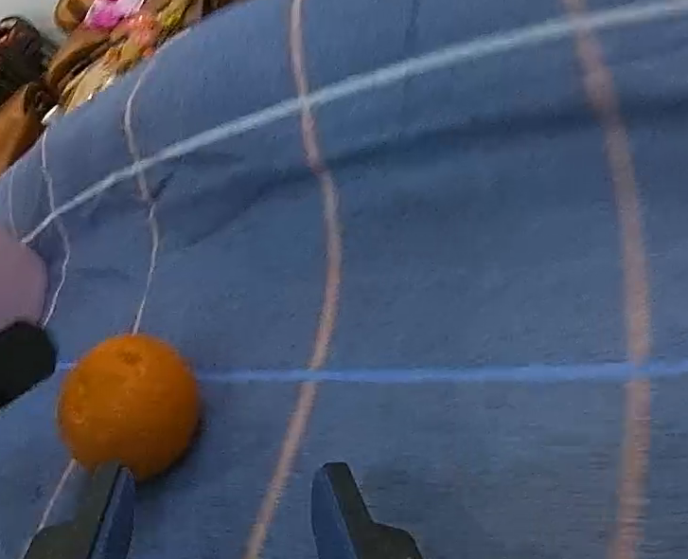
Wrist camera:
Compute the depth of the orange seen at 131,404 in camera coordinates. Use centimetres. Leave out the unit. 15.4
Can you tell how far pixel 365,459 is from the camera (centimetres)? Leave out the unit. 14.0
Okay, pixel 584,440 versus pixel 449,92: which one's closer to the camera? pixel 584,440
